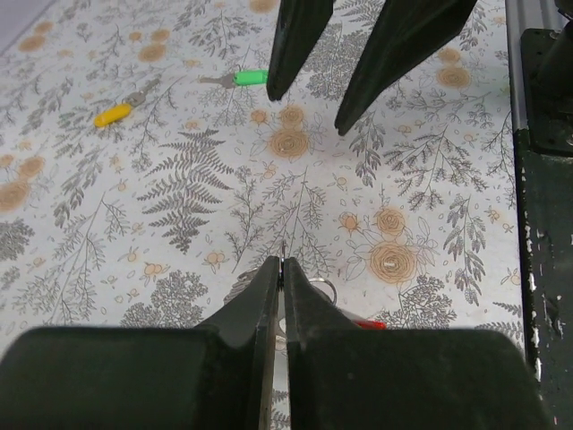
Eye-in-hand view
To line the yellow key at [120, 111] up vertically with the green-tagged key at [245, 76] in the picture, must the yellow key at [120, 111] slide to the right?
Answer: yes
If I put my fingers on the right side of the green-tagged key at [245, 76], from the camera's view, are they between the green-tagged key at [245, 76] and the yellow key at [120, 111]?
Answer: no
